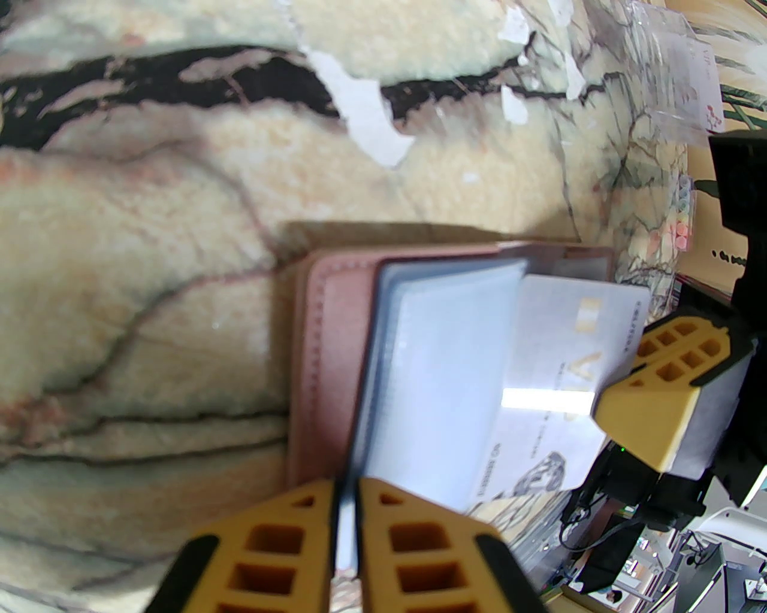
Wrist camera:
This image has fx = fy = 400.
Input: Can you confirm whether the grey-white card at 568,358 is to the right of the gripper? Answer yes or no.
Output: Yes
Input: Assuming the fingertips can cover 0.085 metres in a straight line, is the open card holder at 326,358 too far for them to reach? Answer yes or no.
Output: No
